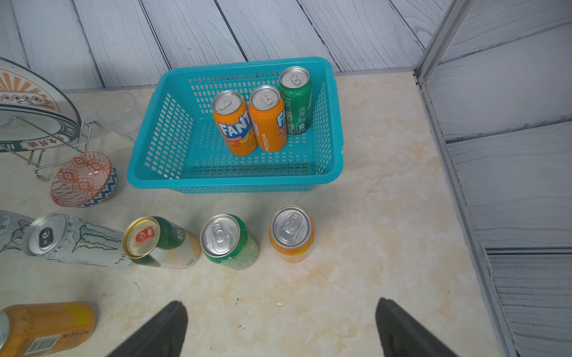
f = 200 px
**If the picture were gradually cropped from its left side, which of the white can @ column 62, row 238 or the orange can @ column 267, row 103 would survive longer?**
the orange can

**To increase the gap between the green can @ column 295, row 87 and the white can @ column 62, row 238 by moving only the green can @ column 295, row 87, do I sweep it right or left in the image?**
right

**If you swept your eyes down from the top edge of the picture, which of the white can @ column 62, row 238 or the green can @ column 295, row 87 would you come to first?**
the green can

